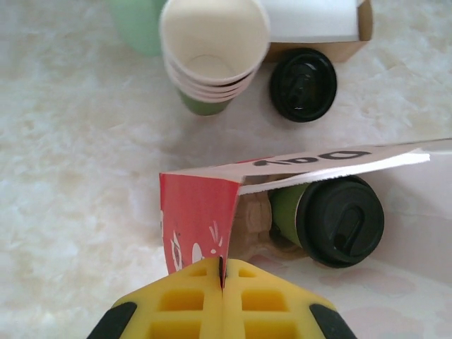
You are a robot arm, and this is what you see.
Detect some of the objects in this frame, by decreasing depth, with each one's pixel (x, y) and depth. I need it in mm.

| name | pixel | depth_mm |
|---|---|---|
| black plastic lid | [303, 86] | 369 |
| cardboard box | [336, 51] | 366 |
| light green cup | [198, 107] | 325 |
| stacked paper cup | [212, 50] | 311 |
| light green cup | [136, 22] | 299 |

